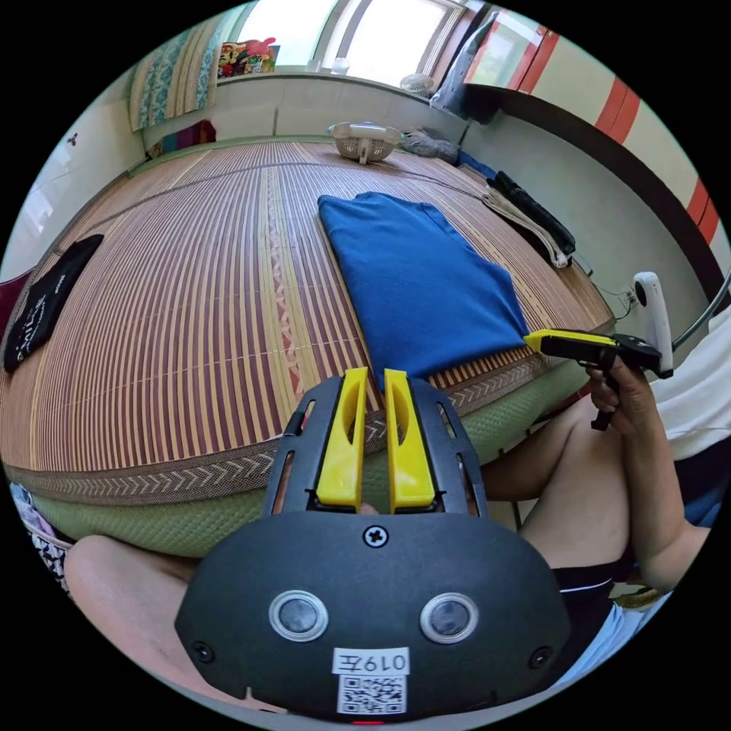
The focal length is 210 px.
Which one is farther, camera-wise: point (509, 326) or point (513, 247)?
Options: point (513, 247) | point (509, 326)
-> point (513, 247)
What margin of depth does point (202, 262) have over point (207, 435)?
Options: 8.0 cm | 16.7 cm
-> 8.0 cm
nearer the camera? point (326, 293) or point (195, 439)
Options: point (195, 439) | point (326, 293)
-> point (195, 439)
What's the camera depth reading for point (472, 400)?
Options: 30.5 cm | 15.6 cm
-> 30.5 cm
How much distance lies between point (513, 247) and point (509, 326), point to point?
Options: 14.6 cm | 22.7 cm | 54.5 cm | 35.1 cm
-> 54.5 cm
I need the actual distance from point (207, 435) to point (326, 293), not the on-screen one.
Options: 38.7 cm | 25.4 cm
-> 25.4 cm
